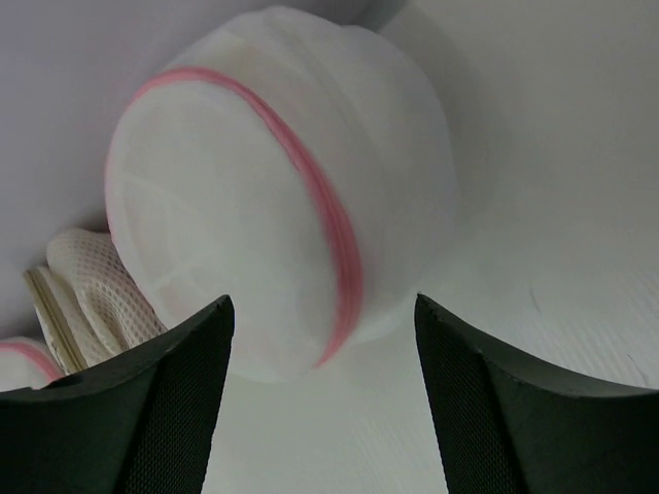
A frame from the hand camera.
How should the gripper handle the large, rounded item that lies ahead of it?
It should close gently around the item, as it looks soft and could be crushed.
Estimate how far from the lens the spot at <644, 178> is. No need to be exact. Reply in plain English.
That's 7 inches.
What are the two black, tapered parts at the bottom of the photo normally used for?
Gripping and holding objects
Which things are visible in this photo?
Two black gripper fingers, a rounded white item with a pink band, part of a similar item, a textured off-white item, a pale surface
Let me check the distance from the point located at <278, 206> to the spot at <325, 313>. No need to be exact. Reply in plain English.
About 2 inches.
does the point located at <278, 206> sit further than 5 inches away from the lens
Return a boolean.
True
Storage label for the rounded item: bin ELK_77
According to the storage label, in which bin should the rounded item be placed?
The rounded item should be placed in bin ELK_77.
